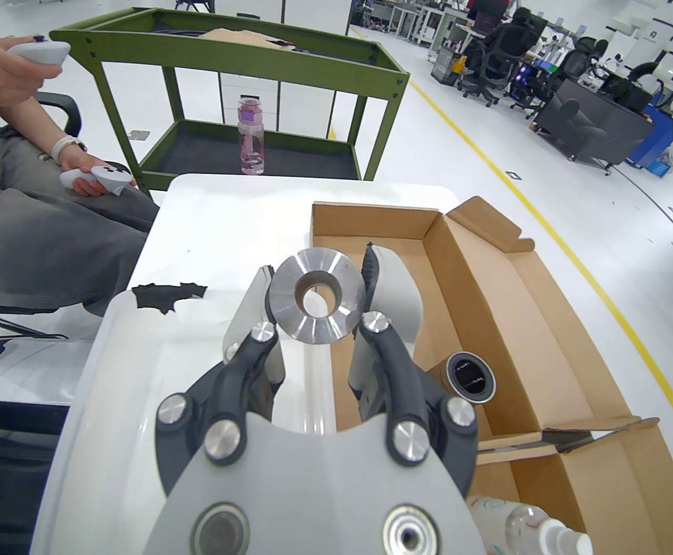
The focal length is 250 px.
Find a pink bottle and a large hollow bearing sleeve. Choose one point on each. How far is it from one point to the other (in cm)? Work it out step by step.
Pink bottle: at (251, 130), depth ~ 72.0 cm
Large hollow bearing sleeve: at (309, 268), depth ~ 11.1 cm
Offset across the image ~ 45.6 cm
Depth offset = 72.0 - 11.1 = 60.9 cm
Straight-line distance = sqrt(offset across the image**2 + depth offset**2) = sqrt(45.6**2 + 60.9**2) = 76.1 cm
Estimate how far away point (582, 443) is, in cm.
20.6
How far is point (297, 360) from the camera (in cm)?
30.9
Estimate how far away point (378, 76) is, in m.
0.514
